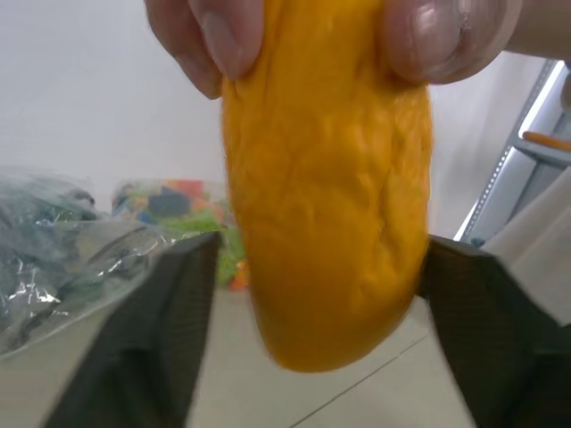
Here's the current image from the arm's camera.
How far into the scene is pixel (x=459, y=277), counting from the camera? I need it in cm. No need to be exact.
Approx. 8 centimeters.
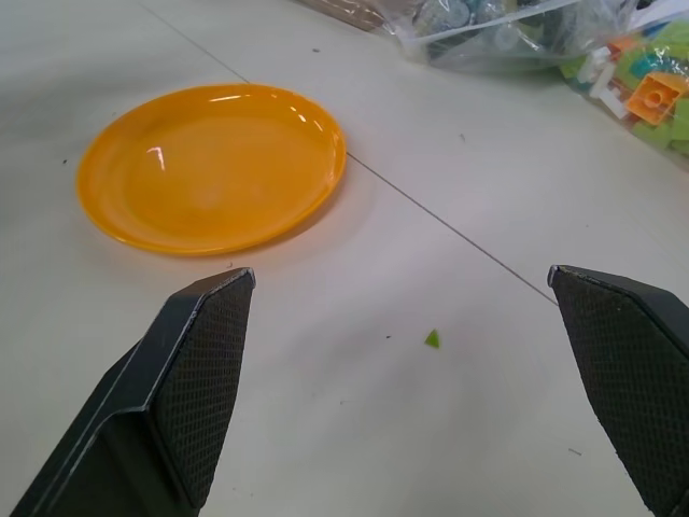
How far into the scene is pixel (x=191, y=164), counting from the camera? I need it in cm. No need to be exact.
Approx. 34 centimeters.
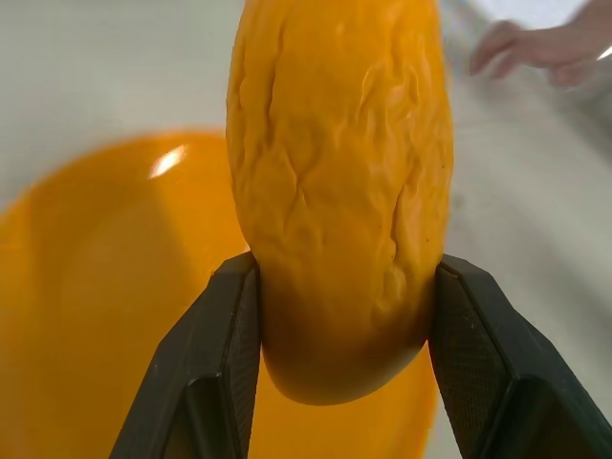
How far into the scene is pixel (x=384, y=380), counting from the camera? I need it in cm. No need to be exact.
Approx. 9 centimeters.
